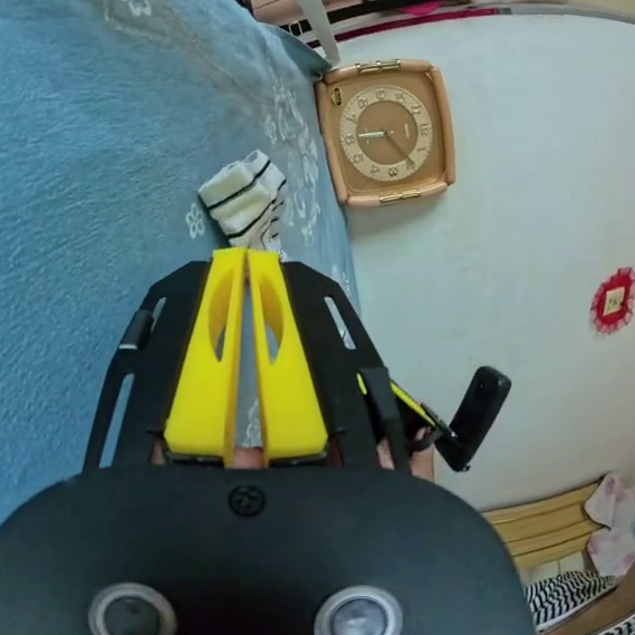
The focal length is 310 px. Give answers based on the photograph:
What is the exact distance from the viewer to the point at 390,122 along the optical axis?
90.3 centimetres

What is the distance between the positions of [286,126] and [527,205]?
1.03 metres

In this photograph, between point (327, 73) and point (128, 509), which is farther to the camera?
point (327, 73)

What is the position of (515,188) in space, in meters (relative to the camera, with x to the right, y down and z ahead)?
(0.771, -0.440, 1.014)

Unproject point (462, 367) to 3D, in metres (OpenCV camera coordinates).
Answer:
(0.701, 0.253, 1.458)

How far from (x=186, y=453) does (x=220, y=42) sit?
379 millimetres

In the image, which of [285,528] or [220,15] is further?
[220,15]

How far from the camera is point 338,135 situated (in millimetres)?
920

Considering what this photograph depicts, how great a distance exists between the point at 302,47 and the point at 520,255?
3.584 feet

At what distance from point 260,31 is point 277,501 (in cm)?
56.8

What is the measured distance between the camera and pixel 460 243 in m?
1.15

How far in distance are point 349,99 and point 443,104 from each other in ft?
1.04

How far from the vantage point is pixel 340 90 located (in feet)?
2.76

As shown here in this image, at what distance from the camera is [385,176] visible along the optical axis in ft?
3.29

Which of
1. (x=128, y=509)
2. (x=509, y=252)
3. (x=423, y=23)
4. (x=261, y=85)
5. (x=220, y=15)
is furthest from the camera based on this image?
(x=509, y=252)

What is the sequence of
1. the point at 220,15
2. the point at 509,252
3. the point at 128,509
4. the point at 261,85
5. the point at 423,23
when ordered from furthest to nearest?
the point at 509,252 → the point at 423,23 → the point at 261,85 → the point at 220,15 → the point at 128,509

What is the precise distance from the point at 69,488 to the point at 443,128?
117.0 cm

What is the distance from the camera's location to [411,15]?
28.94 inches

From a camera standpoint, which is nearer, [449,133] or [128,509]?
[128,509]

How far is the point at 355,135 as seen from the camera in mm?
924

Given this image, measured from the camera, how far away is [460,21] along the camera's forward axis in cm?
73.3

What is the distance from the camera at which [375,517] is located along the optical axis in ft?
0.18

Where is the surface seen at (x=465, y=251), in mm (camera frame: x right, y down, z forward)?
(593, -235, 1167)
